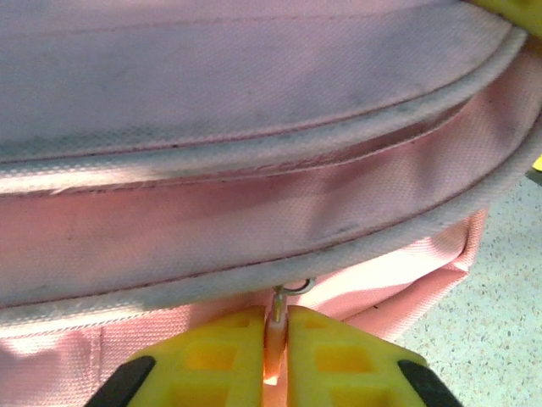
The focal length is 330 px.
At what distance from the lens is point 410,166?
7.9cm

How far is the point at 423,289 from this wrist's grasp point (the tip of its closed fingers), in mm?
62

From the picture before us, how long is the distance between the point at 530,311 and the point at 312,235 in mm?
287

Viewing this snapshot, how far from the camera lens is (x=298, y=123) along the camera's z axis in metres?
0.07

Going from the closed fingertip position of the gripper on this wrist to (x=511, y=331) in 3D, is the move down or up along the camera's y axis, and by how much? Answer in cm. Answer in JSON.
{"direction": "down", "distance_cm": 6.4}

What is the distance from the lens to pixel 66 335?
8.9 centimetres

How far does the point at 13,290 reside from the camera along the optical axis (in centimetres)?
6.4

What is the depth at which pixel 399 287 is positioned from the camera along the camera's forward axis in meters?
0.12

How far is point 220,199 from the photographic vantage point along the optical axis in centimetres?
7.1

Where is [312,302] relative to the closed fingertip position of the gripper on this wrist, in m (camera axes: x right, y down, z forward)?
(0.012, -0.002, 0.013)

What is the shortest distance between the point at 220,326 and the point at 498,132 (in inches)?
3.22

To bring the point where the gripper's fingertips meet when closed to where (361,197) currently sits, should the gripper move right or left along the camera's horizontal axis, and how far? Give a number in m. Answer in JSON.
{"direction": "right", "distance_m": 0.019}

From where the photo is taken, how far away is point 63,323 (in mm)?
63

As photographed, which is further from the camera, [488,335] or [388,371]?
[488,335]

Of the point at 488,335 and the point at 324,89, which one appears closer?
the point at 324,89

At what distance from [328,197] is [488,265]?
0.24m

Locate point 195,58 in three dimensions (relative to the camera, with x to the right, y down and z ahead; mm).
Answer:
(-16, -31, 69)

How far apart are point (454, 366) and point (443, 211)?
21.0cm

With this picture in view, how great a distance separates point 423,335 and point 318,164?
201 millimetres

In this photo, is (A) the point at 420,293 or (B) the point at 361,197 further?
(A) the point at 420,293

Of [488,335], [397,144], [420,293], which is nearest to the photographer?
[397,144]

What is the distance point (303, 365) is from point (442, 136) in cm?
6.3

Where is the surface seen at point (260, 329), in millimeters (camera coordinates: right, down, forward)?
(-2, 29, 75)

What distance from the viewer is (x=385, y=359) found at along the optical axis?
63 millimetres

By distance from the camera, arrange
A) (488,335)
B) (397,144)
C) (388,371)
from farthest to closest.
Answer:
1. (488,335)
2. (397,144)
3. (388,371)

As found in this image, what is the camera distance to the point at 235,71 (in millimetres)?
69

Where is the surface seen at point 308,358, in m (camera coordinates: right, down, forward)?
(0.007, 0.030, 0.064)
